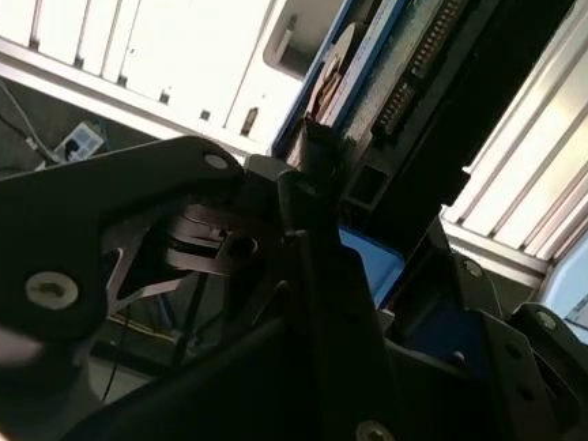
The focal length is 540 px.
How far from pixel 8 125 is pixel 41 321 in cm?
159.6

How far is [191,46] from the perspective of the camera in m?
0.48

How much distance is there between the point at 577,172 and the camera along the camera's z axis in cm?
51.9

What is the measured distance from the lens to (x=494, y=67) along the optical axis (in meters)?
0.11

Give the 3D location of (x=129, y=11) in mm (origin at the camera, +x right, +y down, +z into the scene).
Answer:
(-140, -179, 467)

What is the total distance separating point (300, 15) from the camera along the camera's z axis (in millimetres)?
449

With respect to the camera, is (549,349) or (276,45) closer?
(549,349)

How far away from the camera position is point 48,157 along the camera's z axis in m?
1.49

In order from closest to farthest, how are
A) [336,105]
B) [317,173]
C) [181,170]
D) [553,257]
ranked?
1. [181,170]
2. [317,173]
3. [336,105]
4. [553,257]

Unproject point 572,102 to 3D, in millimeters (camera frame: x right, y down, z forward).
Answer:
(257, -109, 482)

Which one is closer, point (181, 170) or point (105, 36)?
point (181, 170)

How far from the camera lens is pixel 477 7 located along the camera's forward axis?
106 mm

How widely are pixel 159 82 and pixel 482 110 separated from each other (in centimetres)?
43.4

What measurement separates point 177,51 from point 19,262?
1.463ft

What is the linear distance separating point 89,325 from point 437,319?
0.244 feet

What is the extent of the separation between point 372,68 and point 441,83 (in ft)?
0.13

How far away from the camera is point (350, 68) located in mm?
170

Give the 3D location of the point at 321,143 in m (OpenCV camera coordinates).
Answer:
(0.008, -0.021, 0.145)

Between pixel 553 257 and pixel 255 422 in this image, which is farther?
pixel 553 257

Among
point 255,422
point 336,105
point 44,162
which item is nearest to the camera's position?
point 255,422

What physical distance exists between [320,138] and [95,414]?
10.0cm

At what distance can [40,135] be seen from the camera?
1.47 m

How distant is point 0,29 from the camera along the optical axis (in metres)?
0.48
